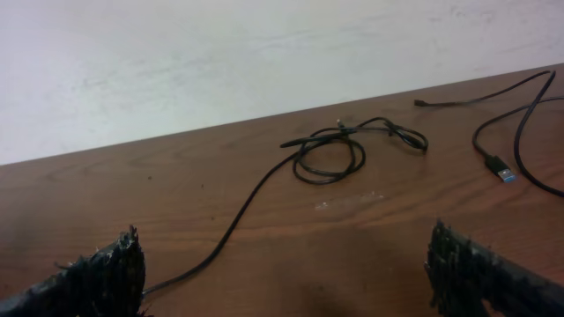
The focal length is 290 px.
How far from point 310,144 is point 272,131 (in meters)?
0.096

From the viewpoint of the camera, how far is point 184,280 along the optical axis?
301 millimetres

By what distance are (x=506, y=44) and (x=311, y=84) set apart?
37.6cm

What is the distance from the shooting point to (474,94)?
512 mm

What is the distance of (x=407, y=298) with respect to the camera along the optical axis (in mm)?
237

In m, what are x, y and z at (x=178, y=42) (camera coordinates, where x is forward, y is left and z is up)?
(0.536, 0.190, 0.216)

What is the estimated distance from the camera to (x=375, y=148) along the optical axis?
1.406 ft

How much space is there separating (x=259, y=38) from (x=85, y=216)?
16.53 inches

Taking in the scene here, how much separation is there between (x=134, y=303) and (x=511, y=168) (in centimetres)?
42.2

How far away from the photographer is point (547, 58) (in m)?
0.553

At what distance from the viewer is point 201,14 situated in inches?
20.18

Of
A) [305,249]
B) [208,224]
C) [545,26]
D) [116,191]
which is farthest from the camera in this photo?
[545,26]

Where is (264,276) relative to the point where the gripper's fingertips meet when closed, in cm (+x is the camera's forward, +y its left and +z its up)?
(18.9, 1.4, -8.4)

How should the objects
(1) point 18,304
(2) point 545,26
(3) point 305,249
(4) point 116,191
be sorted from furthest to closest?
(2) point 545,26 > (4) point 116,191 > (3) point 305,249 > (1) point 18,304

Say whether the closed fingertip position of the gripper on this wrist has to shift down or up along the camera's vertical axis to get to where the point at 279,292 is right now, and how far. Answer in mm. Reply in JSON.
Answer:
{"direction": "down", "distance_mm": 92}

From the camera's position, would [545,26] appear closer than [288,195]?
No

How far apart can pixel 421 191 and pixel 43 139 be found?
30.24 inches

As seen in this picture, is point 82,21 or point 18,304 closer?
point 18,304

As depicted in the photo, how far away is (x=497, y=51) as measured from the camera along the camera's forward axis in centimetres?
54.7

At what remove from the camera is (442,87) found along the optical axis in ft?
1.857

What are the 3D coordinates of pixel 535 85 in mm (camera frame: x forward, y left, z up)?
(499, -451, 126)

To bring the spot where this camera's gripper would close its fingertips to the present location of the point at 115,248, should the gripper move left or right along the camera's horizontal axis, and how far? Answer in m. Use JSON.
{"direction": "left", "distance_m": 0.048}

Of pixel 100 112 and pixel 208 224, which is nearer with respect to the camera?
pixel 208 224

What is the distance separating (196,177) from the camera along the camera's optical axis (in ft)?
1.533

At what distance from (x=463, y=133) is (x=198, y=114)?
1.596 ft

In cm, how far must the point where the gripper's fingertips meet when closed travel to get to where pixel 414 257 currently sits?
22.2

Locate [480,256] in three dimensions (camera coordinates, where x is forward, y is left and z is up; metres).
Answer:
(0.069, -0.049, -0.024)
